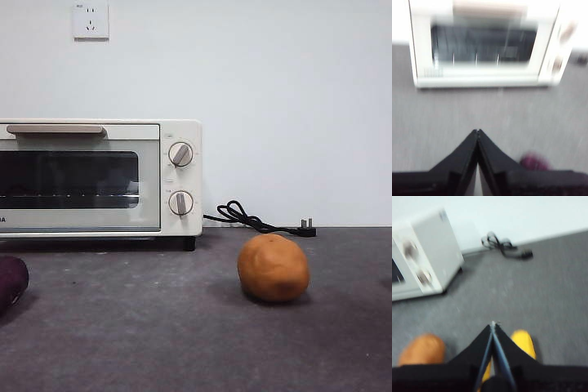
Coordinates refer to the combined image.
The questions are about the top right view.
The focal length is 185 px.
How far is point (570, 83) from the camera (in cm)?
59.0
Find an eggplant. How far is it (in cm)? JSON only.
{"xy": [535, 162], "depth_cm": 30.1}
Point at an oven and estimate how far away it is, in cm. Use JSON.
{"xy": [484, 45], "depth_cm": 39.5}
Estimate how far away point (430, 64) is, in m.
0.388
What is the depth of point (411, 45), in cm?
35.8
